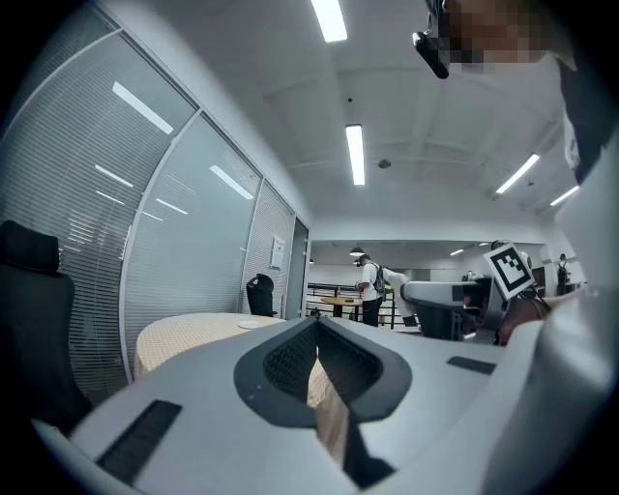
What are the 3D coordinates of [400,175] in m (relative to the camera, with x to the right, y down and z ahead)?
(2.086, -1.682, 2.922)

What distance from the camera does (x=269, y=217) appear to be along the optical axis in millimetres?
2013

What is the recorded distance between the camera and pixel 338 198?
3737 mm

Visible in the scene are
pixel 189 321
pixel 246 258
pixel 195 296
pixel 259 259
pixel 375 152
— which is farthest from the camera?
pixel 375 152

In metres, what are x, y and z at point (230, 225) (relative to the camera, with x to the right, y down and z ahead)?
(-0.817, -0.213, 1.350)

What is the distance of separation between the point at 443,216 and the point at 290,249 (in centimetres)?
375.0

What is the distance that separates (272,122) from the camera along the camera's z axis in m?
1.823

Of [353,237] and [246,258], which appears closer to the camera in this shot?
[246,258]

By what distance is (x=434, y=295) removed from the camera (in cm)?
13.7

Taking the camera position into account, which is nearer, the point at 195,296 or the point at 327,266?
the point at 195,296

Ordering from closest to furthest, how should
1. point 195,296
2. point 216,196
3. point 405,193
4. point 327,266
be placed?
point 195,296
point 216,196
point 405,193
point 327,266

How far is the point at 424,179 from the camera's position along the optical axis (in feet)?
9.372

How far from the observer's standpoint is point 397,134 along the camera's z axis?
206.6 centimetres

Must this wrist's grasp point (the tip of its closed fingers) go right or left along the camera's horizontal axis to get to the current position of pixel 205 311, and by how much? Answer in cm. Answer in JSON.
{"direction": "left", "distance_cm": 93.2}

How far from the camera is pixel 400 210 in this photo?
3.214 meters

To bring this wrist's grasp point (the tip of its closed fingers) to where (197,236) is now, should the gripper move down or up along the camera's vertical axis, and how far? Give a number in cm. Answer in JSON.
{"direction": "up", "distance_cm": 13.9}

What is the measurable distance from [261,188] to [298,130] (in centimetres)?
143.7

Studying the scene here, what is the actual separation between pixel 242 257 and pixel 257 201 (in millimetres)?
726

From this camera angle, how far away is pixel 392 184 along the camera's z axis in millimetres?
3335

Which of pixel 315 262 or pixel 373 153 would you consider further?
pixel 315 262

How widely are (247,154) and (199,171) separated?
67.2 centimetres

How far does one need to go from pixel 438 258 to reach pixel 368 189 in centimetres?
467.9

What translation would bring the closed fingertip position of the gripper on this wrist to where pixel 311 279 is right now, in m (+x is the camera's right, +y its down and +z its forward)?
(-0.010, 1.279, 5.679)

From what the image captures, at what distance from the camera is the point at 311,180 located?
11.255 feet

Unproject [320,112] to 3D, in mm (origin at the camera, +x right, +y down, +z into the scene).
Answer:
(139, -2165, 1856)

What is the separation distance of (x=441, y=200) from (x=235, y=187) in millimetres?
4446

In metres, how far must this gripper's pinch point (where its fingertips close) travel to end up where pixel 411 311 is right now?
0.146
